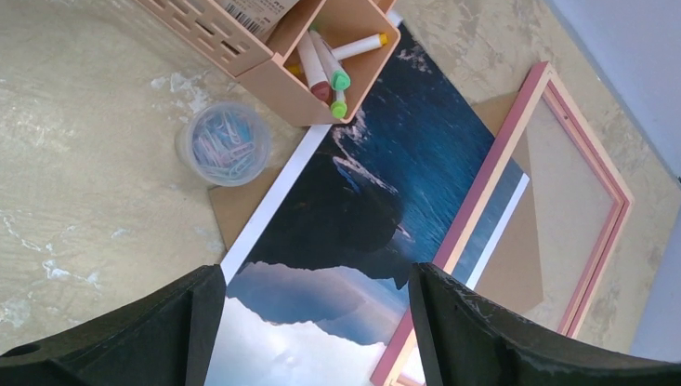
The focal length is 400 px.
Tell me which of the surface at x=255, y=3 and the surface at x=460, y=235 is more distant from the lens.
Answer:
The surface at x=460, y=235 is further.
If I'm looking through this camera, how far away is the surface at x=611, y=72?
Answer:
Estimated at 608 millimetres.
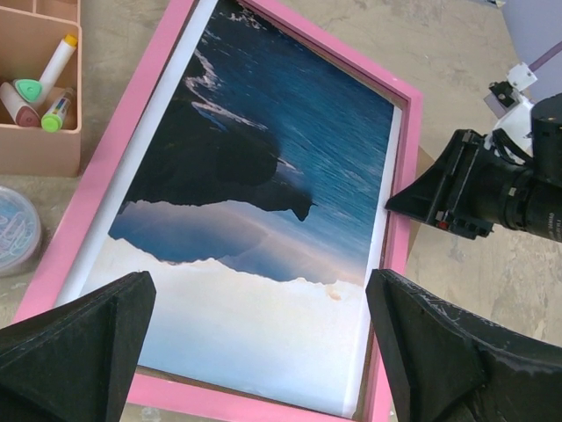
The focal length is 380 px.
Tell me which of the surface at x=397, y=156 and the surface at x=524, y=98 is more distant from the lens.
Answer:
The surface at x=397, y=156 is further.
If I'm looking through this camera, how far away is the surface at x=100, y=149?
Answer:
Estimated at 325 millimetres.
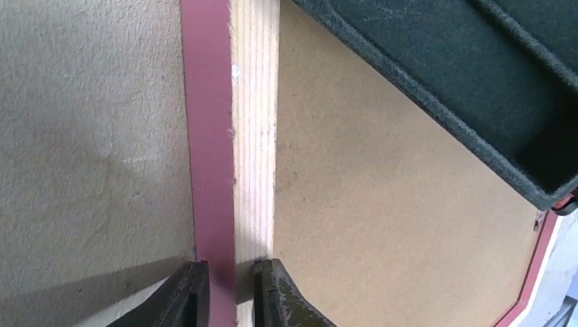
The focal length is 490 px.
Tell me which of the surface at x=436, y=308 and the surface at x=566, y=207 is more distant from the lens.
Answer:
The surface at x=436, y=308 is further.
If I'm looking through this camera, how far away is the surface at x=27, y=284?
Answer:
Estimated at 115 millimetres.
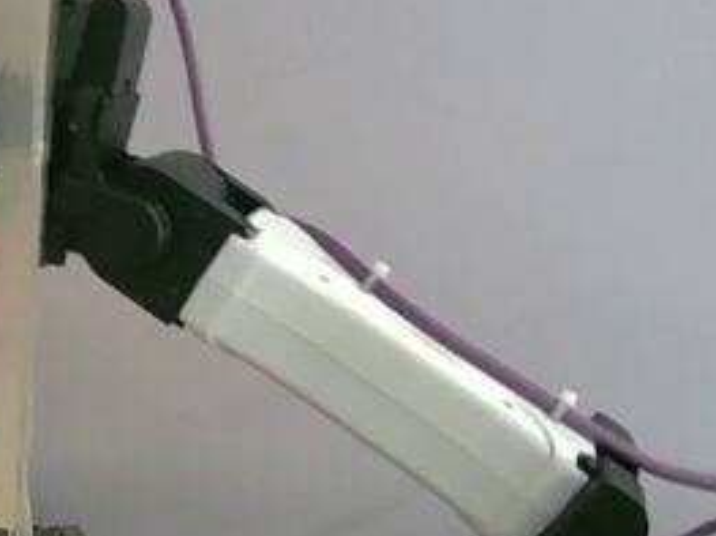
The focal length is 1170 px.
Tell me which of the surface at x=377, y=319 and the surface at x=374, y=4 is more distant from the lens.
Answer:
The surface at x=374, y=4 is further.
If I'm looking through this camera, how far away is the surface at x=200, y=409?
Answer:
Estimated at 851 millimetres.
